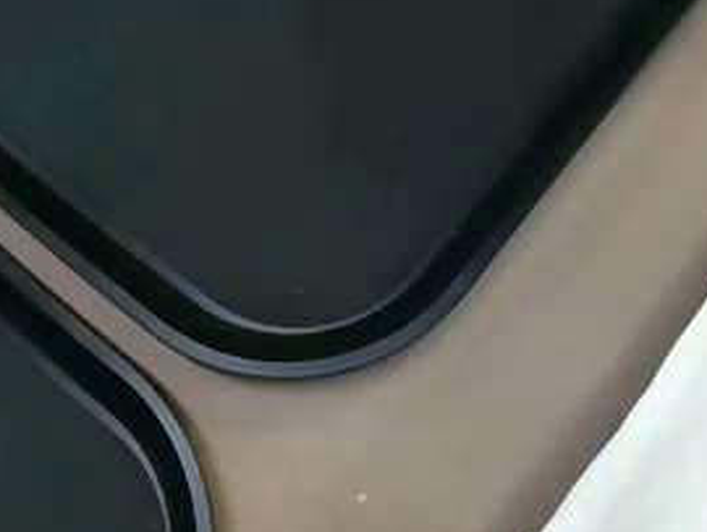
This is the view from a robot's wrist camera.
Q: Where along the depth axis is the surface at (689, 87), counting from the camera? Use cm. Tell me briefly.
A: The depth is 27.2 cm.
Q: Where along the depth axis is the surface at (286, 501), counting from the camera? Use cm. Tell me briefly.
A: The depth is 24.7 cm.
Q: Where along the depth axis is the surface at (671, 87), counting from the camera? Use cm. Tell me briefly.
A: The depth is 27.2 cm.
Q: Where along the depth axis is the surface at (323, 205), counting from the camera? Use cm. Tell me briefly.
A: The depth is 26.6 cm.
Q: Where along the depth axis is the surface at (629, 245), counting from the camera? Use cm. Tell me briefly.
A: The depth is 26.0 cm.
Q: Where along the depth axis is the surface at (373, 255), counting from the camera? Use cm. Tell me briefly.
A: The depth is 26.1 cm.
